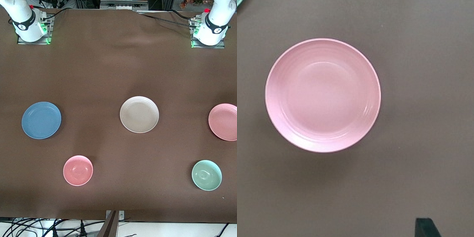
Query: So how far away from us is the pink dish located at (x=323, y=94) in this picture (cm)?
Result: 57.4 cm.
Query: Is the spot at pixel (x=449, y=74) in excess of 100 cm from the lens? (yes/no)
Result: No.
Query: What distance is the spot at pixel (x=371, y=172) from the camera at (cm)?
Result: 61.1 cm.
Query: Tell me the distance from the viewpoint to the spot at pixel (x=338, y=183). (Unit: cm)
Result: 61.6 cm.
